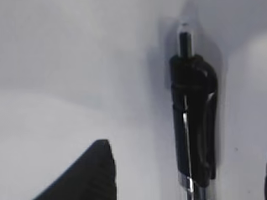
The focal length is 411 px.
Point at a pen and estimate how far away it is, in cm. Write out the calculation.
Position in the image: (196, 156)
Edge pixels: (175, 153), (215, 150)
Size in the image = sqrt((215 - 175)^2 + (153 - 150)^2) = 40 px
Real size ≈ 1.5 cm
Distance from the camera = focal length * real size / size in the image = 411 * 1.5 / 40 = 15.4 cm
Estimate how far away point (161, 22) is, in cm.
13.9
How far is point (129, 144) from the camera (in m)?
0.16
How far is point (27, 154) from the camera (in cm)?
16.3
